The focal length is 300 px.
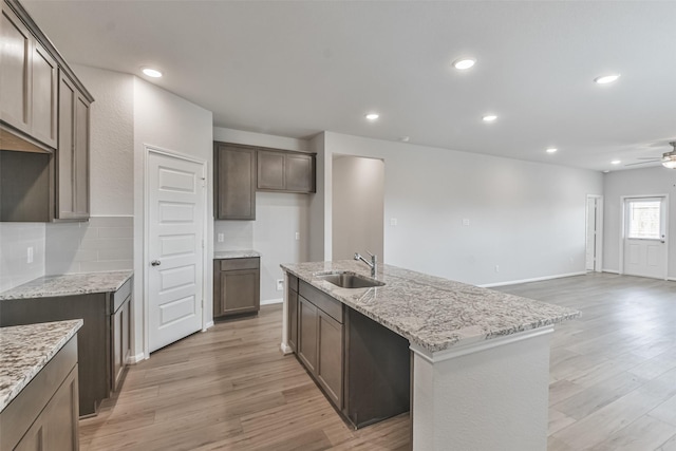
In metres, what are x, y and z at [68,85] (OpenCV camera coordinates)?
(-1.91, -0.99, 2.16)

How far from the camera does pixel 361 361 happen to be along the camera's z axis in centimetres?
202

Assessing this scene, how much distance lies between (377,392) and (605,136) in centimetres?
533

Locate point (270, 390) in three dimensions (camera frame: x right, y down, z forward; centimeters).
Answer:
(-55, 134, 248)

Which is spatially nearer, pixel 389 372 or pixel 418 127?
pixel 389 372

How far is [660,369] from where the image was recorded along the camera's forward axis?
2889 millimetres

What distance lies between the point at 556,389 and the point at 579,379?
35 centimetres

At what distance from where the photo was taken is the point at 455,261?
231 inches

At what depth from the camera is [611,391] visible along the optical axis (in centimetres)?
252

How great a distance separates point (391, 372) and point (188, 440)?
53.8 inches

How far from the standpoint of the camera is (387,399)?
6.95 feet

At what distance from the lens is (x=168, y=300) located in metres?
3.25

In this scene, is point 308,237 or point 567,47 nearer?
point 567,47

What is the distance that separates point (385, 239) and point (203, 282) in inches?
112

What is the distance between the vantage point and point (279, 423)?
2104mm

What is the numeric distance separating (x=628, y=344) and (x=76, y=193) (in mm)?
5656

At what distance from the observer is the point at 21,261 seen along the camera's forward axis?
7.30ft

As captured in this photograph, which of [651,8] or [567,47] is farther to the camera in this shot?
[567,47]

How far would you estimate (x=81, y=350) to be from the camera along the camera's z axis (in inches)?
83.7

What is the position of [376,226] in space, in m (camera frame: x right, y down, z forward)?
(0.68, 0.02, 5.38)

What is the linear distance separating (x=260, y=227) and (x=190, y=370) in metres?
2.36

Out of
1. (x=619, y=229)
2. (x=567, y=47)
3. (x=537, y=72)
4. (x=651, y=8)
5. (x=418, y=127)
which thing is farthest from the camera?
(x=619, y=229)

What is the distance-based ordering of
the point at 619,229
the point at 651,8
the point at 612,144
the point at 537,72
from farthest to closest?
the point at 619,229, the point at 612,144, the point at 537,72, the point at 651,8
